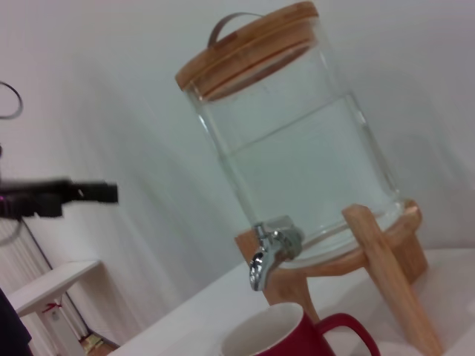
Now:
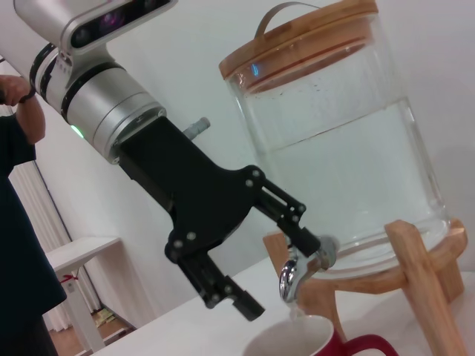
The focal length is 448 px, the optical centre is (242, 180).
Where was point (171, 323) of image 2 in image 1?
[157, 334]
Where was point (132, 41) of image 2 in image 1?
[94, 62]
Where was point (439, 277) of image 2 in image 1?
[395, 252]
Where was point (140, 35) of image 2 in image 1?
[101, 56]
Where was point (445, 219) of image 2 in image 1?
[399, 201]
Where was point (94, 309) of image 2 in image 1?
[82, 336]
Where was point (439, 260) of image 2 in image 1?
[395, 238]
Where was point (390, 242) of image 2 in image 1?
[349, 227]
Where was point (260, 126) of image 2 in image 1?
[219, 130]
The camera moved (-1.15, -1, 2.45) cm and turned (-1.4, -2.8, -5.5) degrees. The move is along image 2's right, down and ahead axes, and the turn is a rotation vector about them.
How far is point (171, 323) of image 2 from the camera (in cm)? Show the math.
Same point in image 1: (157, 334)
Lens distortion: small
Without the rotation = (157, 334) rotated by (1.4, 2.8, 5.5) degrees = (166, 313)
Shift in y = 313 - 323 = -10 px
Pixels from centre = 313 - 180 = 133 px
Depth = (focal length × move down - pixels from centre × move ahead) / shift = (448 × (-1) - 133 × 2.45) / (-10) = (-448 - 325.85) / (-10) = -773.85 / (-10) = 77.4 cm
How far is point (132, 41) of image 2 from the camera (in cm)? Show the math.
Same point in image 1: (94, 62)
Lens distortion: small
Without the rotation = (94, 62) rotated by (1.4, 2.8, 5.5) degrees = (129, 39)
Shift in x = 129 - 132 = -3 px, too small to triangulate
Depth by eye ≈ 105.0 cm
